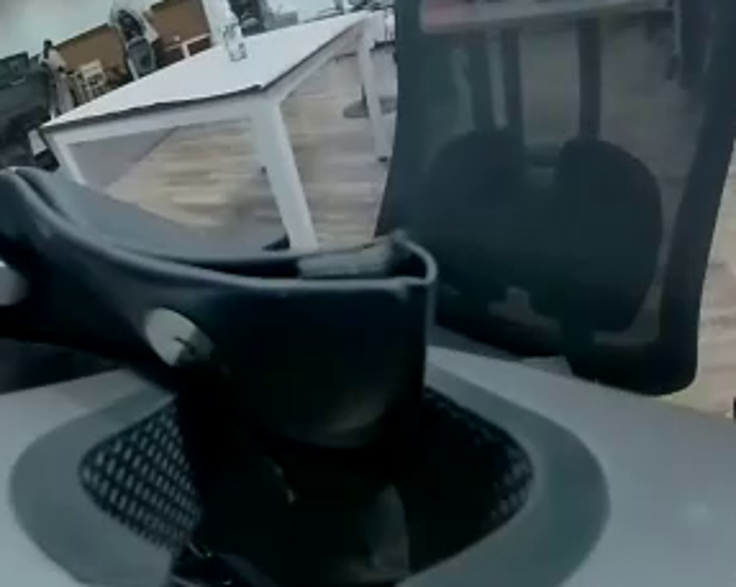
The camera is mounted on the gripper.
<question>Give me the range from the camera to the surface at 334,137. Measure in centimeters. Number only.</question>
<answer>234</answer>
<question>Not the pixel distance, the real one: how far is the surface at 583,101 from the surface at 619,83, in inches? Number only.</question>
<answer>2</answer>
